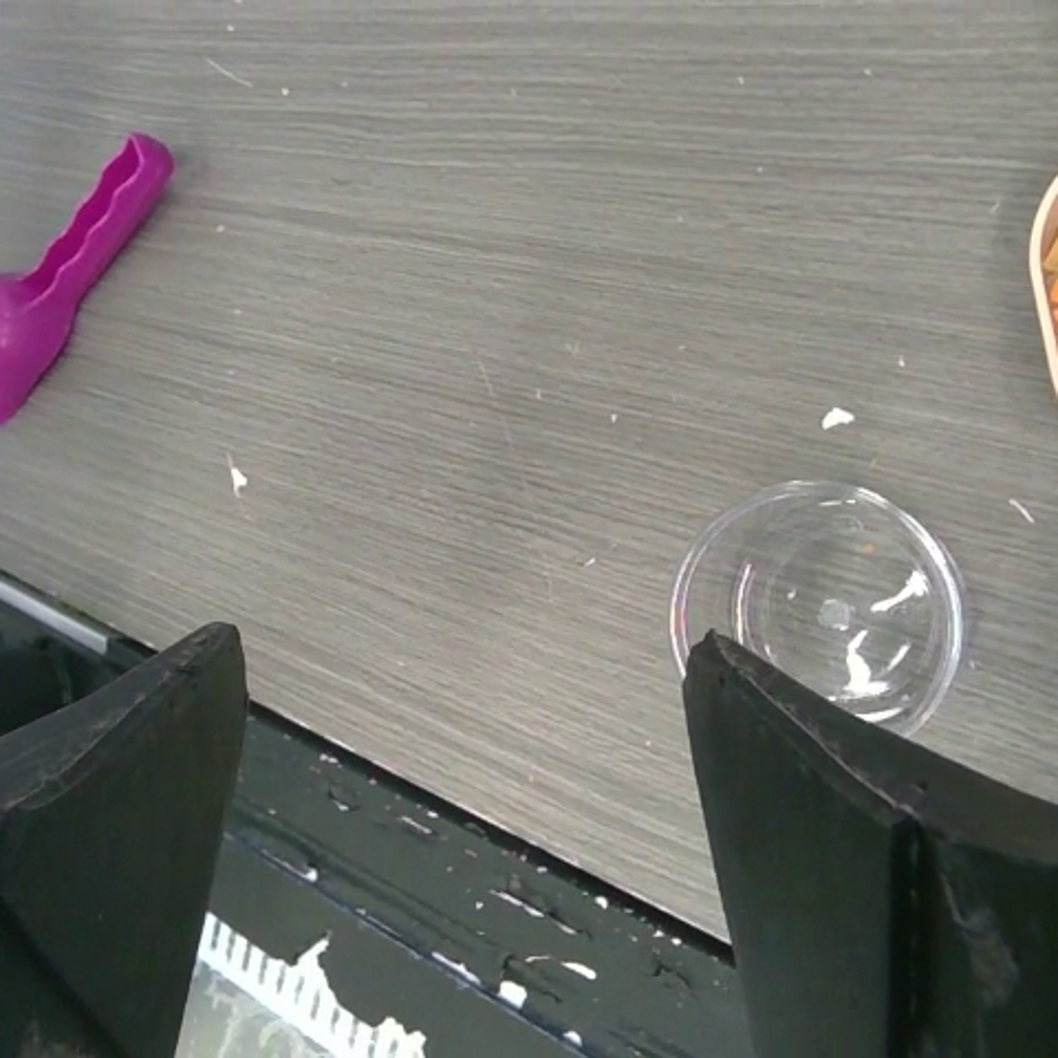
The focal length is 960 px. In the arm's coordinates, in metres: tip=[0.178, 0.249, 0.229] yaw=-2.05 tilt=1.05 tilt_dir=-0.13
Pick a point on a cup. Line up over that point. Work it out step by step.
Cup: pixel (821, 600)
Spot straight below the gripper: (789, 633)
Offset right in the image ≈ 0.011 m
Offset up in the image ≈ 0.011 m
Image right, in the arm's axes = (cos(yaw), sin(yaw)) = (cos(-2.05), sin(-2.05)) = (-0.461, -0.887)
Image up, in the arm's axes = (-sin(yaw), cos(yaw)) = (0.887, -0.461)
Move = offset right · image right + offset up · image up = 0.011 · (-0.461, -0.887) + 0.011 · (0.887, -0.461) = (0.005, -0.015) m
Goal = tip + move = (0.178, 0.249) + (0.005, -0.015) = (0.183, 0.234) m
Length of the move = √(0.005² + (-0.015)²) = 0.016 m
Already lined up (within 0.02 m)? 0.016 < 0.02, so yes
